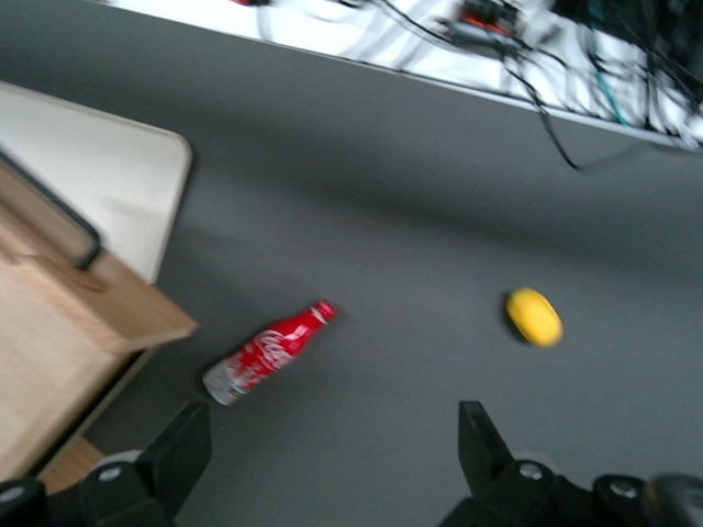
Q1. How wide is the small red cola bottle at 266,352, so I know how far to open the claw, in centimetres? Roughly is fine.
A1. 5 centimetres

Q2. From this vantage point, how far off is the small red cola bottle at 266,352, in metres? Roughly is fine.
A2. The depth is 0.55 metres.

